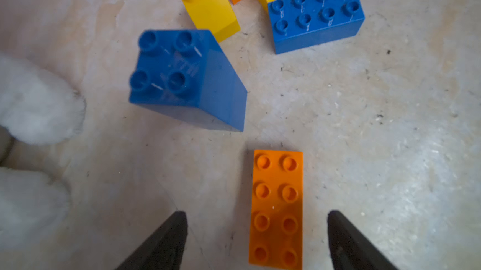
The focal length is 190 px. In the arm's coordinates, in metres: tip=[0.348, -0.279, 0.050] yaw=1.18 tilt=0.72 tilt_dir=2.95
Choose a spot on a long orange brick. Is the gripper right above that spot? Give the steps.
Long orange brick: pixel (276, 210)
Going straight down, the gripper lands at: (261, 210)
Gap right in the image: about 0.010 m
Gap up in the image: about 0.000 m
Image right, in the arm's axes = (cos(yaw), sin(yaw)) = (cos(1.18), sin(1.18)) = (0.381, 0.925)
Image up, in the arm's axes = (-sin(yaw), cos(yaw)) = (-0.925, 0.381)
Move = gap right * image right + gap up * image up = 0.010 * (0.381, 0.925) + 0.000 * (-0.925, 0.381) = (0.004, 0.009) m
Target = tip + move = (0.348, -0.279) + (0.004, 0.009) = (0.352, -0.270) m
Length of the move = sqrt(0.004^2 + 0.009^2) = 0.010 m
Lined up (within 0.02 m)? 0.010 < 0.02, so yes
